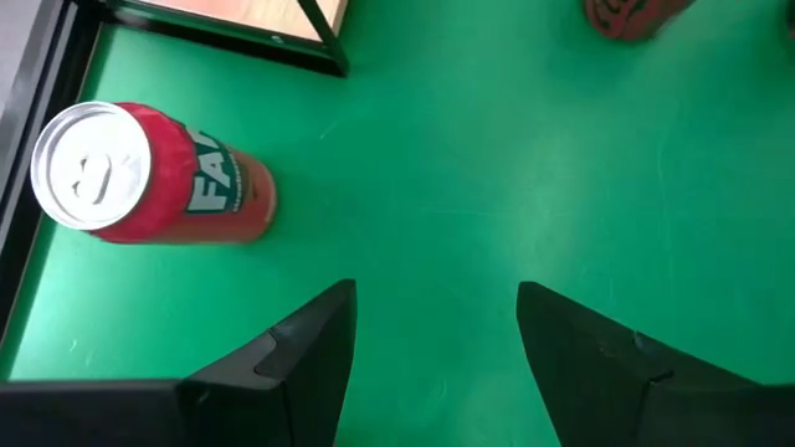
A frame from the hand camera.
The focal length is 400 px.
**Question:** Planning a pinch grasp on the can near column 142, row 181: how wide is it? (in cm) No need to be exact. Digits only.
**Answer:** 6

